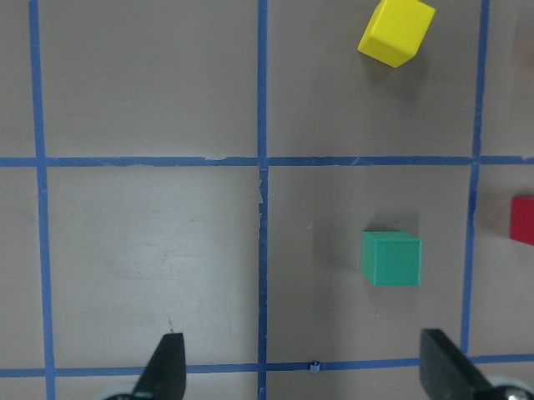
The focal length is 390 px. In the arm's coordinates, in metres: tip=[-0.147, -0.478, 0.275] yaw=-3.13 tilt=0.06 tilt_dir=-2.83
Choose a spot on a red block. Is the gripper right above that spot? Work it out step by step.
Red block: pixel (521, 221)
Going straight down, the gripper lands at: (266, 230)
Error right in the image ~ 0.285 m
Error up in the image ~ 0.010 m
Image right, in the arm's axes = (cos(yaw), sin(yaw)) = (cos(-3.13), sin(-3.13)) = (-1.000, -0.012)
Image up, in the arm's axes = (-sin(yaw), cos(yaw)) = (0.012, -1.000)
Move = error right * image right + error up * image up = 0.285 * (-1.000, -0.012) + 0.010 * (0.012, -1.000) = (-0.285, -0.013) m
Goal = tip + move = (-0.147, -0.478) + (-0.285, -0.013) = (-0.432, -0.491) m
Length of the move = sqrt((-0.285)**2 + (-0.013)**2) = 0.285 m
Lined up (within 0.02 m)? 0.285 >= 0.02, so no
